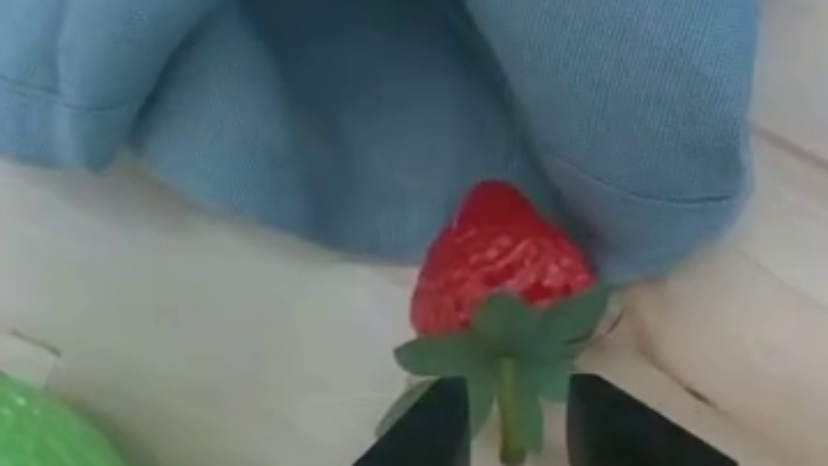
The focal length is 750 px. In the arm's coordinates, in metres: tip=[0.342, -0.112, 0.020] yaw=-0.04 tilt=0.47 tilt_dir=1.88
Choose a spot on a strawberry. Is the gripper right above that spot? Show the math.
Strawberry: pixel (508, 301)
Spot straight below the gripper: (527, 395)
Gap right in the image ≈ -0.003 m
Gap up in the image ≈ 0.015 m
Image right, in the arm's axes = (cos(yaw), sin(yaw)) = (cos(-0.04), sin(-0.04)) = (0.999, -0.040)
Image up, in the arm's axes = (-sin(yaw), cos(yaw)) = (0.040, 0.999)
Move = gap right * image right + gap up * image up = -0.003 * (0.999, -0.040) + 0.015 * (0.040, 0.999) = (-0.002, 0.015) m
Target = tip + move = (0.342, -0.112) + (-0.002, 0.015) = (0.340, -0.097) m
Distance to move = sqrt((-0.002)^2 + 0.015^2) = 0.015 m
Lined up (within 0.02 m)? 0.015 < 0.02, so yes
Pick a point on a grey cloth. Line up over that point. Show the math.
Grey cloth: pixel (360, 31)
Spot straight below the gripper: (527, 395)
Gap right in the image ≈ -0.033 m
Gap up in the image ≈ 0.070 m
Image right, in the arm's axes = (cos(yaw), sin(yaw)) = (cos(-0.04), sin(-0.04)) = (0.999, -0.040)
Image up, in the arm's axes = (-sin(yaw), cos(yaw)) = (0.040, 0.999)
Move = gap right * image right + gap up * image up = -0.033 * (0.999, -0.040) + 0.070 * (0.040, 0.999) = (-0.030, 0.071) m
Target = tip + move = (0.342, -0.112) + (-0.030, 0.071) = (0.312, -0.041) m
Distance to move = sqrt((-0.030)^2 + 0.071^2) = 0.077 m
Lined up to begin with (within 0.02 m)? 0.077 >= 0.02, so no
